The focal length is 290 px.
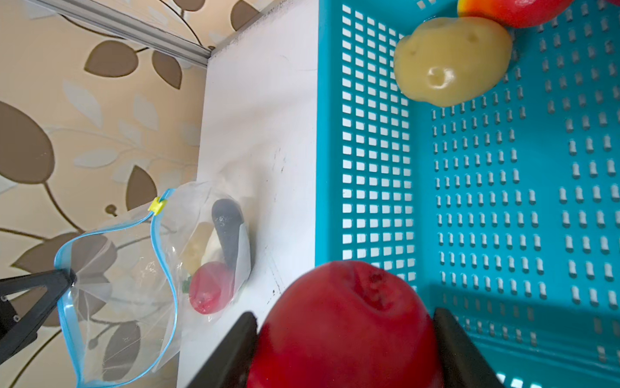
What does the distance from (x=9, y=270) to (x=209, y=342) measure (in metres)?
0.340

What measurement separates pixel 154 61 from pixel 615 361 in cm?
84.5

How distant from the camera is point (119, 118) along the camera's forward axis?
65.2 centimetres

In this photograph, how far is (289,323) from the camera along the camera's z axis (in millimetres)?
85

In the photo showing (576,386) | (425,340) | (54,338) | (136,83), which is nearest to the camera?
(425,340)

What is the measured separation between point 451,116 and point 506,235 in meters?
0.102

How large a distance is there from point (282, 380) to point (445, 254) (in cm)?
20.8

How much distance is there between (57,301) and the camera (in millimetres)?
300

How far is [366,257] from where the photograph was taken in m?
0.228

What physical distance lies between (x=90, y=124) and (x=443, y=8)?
26.28 inches

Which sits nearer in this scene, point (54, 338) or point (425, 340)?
point (425, 340)

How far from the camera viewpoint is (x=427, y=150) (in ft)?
0.848

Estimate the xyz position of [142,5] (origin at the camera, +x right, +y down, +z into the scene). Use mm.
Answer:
(-328, -351, 587)

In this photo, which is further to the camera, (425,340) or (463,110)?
(463,110)

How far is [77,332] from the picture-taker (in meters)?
0.313

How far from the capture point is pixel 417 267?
0.253 metres

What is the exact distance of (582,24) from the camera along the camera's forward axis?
17.5 cm

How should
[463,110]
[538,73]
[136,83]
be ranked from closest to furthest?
[538,73] < [463,110] < [136,83]

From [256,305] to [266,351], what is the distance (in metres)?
0.399

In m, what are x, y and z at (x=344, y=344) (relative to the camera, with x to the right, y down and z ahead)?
(0.009, 0.035, 0.076)

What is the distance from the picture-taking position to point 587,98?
0.174 meters

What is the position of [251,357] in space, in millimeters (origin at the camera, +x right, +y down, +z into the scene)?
(-16, 43, 90)

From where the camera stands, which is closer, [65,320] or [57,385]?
[65,320]
